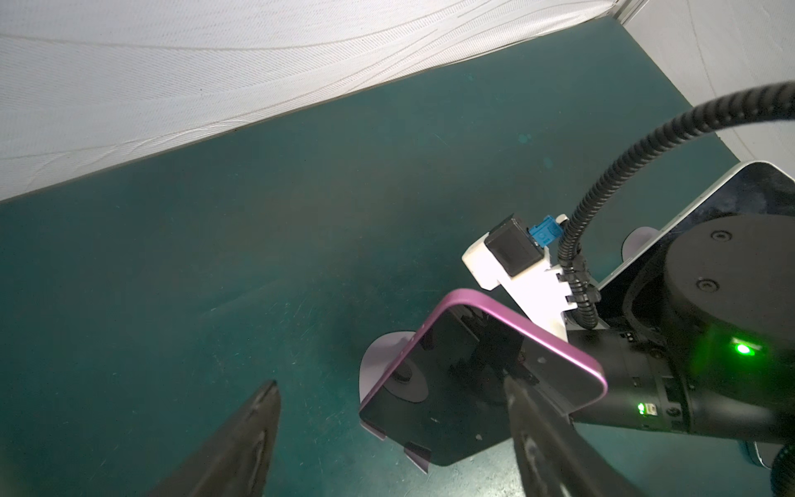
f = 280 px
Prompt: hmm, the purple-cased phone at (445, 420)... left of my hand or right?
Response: Right

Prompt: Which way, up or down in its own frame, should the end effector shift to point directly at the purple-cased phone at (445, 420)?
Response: Down

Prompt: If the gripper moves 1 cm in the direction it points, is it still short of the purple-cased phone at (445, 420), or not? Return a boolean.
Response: True

